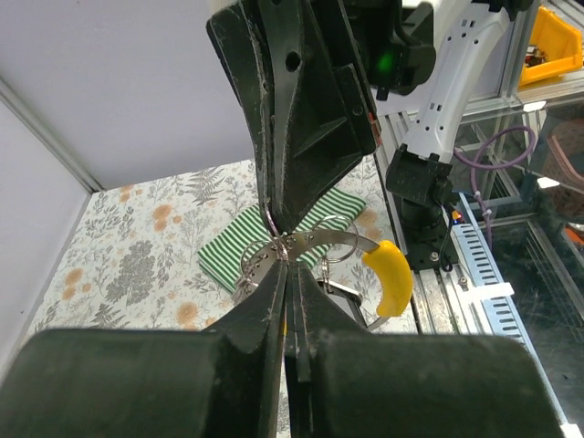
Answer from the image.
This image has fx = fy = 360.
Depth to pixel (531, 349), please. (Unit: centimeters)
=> 44.4 cm
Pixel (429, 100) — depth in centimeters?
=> 47.9 cm
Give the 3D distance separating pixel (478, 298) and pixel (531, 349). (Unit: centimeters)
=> 8.7 cm
